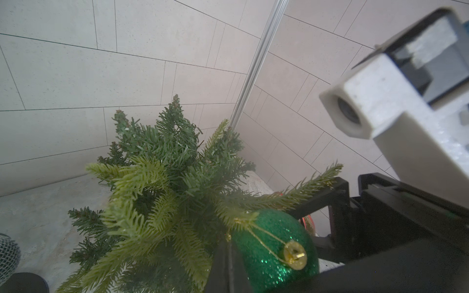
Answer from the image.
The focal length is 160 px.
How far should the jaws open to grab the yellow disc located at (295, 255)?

1.2 cm

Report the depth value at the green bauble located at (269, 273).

9.2 cm

